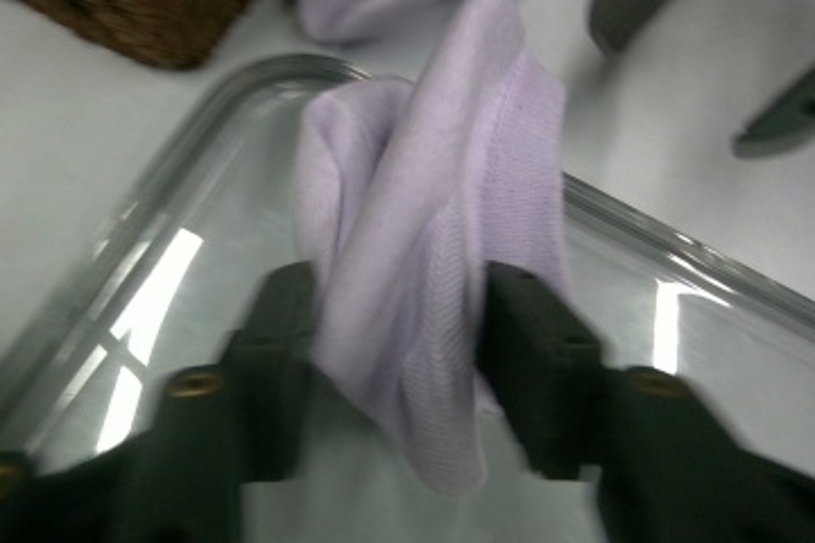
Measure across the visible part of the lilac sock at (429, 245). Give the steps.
Physical size: about 7.5 cm
Edge pixels: (427, 480), (431, 64)
Size in the image = sqrt((431 - 427)^2 + (480 - 64)^2) = 416 px
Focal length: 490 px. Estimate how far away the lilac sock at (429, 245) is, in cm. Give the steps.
Distance from the camera = focal length * physical size / size in the image = 490 * 7.5 / 416 = 8.8 cm
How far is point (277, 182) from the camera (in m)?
0.124
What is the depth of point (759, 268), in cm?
13.7
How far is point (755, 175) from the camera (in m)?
0.147
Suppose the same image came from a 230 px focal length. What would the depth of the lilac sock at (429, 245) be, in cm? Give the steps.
Distance from the camera = focal length * physical size / size in the image = 230 * 7.5 / 416 = 4.1 cm
